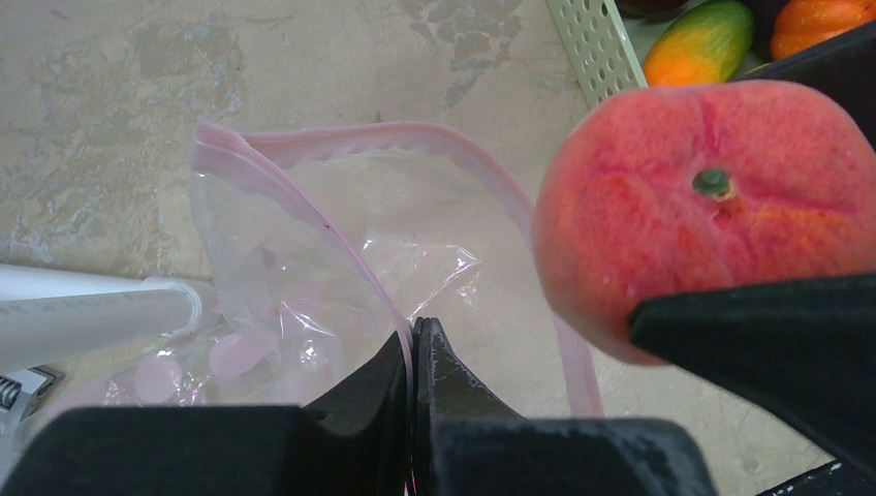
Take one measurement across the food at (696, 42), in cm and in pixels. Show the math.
True span ≈ 6.9 cm
Edges: (655, 42), (751, 42)
Span in the image = 751 - 655 = 96 px
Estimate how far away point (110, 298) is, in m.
0.198
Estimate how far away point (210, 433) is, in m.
0.032
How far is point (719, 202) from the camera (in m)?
0.092
